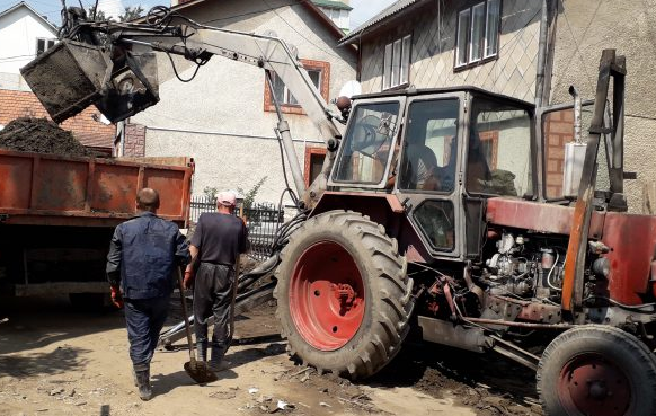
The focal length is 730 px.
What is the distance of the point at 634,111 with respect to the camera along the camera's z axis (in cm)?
1160

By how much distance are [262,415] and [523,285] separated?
7.13ft

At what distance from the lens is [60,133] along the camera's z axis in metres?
7.98

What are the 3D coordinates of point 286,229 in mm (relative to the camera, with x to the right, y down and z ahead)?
(-425, 222, 7536)

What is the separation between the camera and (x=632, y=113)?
38.0 feet

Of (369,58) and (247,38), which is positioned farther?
(369,58)

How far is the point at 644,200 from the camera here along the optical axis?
37.5ft

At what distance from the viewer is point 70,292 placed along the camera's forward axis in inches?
300

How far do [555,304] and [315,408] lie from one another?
1916 mm

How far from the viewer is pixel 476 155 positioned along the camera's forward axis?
19.2ft

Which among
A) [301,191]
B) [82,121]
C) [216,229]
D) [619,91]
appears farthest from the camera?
[82,121]

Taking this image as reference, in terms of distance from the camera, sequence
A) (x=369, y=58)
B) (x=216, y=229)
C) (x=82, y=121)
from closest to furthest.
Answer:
(x=216, y=229) → (x=369, y=58) → (x=82, y=121)

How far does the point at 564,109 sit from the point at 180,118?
13.2 meters

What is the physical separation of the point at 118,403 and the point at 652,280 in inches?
152

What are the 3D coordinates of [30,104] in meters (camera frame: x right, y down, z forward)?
(-9.70, -3.39, 23.91)

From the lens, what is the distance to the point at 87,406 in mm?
5143

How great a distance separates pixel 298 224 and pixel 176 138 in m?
11.5

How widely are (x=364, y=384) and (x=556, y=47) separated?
23.8 ft

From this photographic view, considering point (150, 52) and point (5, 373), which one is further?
point (150, 52)

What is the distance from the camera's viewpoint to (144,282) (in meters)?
5.50

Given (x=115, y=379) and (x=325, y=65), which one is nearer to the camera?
(x=115, y=379)

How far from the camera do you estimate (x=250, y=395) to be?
18.4 ft

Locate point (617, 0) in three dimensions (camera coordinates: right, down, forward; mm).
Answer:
(4539, -3255, 11376)
